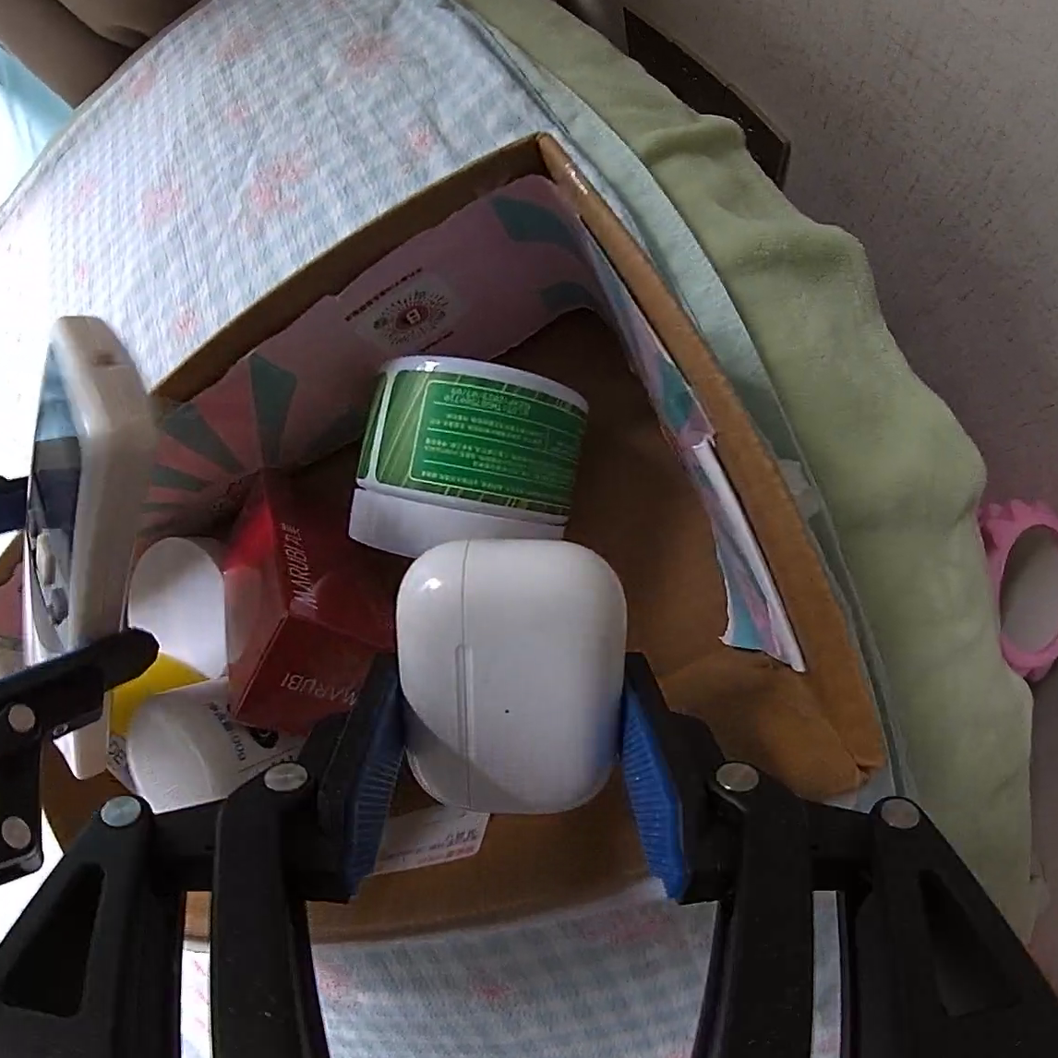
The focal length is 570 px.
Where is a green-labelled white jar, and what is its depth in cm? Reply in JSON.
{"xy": [474, 459], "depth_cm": 15.1}
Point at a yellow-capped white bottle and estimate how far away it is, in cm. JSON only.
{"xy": [174, 727], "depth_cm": 13.5}
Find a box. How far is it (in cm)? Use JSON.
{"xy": [775, 490], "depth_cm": 10.2}
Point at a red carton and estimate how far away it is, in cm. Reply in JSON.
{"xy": [312, 625], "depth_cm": 14.4}
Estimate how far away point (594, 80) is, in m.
0.225
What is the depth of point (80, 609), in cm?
10.8
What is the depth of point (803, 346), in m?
0.198
